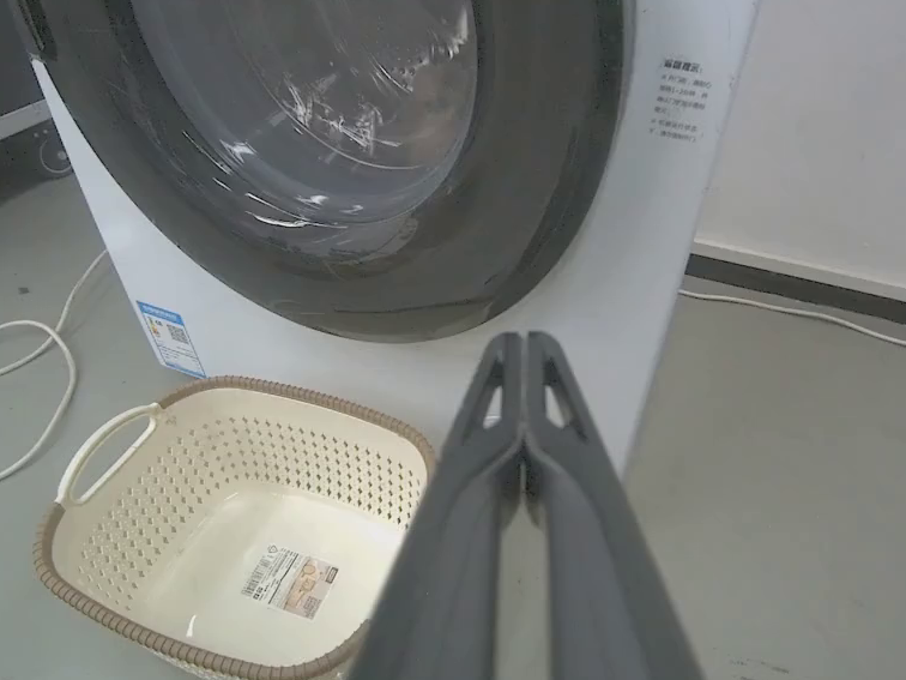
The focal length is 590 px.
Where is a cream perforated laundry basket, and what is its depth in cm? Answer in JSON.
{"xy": [221, 547], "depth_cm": 61.4}
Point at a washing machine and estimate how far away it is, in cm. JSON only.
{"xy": [386, 83], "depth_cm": 46.0}
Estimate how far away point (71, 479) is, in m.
0.49
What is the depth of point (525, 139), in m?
0.36
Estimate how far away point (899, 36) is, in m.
0.73
